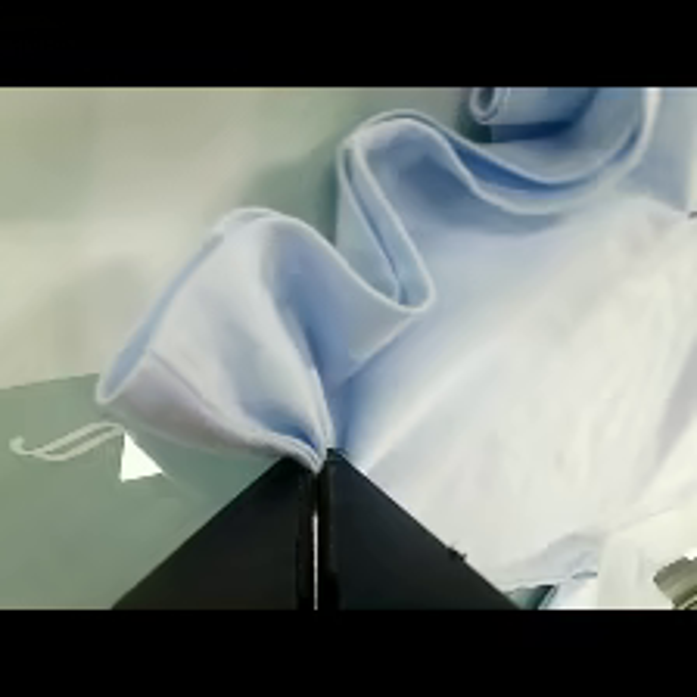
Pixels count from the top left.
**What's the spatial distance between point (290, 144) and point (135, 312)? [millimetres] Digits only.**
59

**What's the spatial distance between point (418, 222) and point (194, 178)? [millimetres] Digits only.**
77

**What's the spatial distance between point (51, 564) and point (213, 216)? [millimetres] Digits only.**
107

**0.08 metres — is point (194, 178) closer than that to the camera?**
no

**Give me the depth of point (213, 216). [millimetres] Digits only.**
189

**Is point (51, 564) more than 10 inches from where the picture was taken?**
no

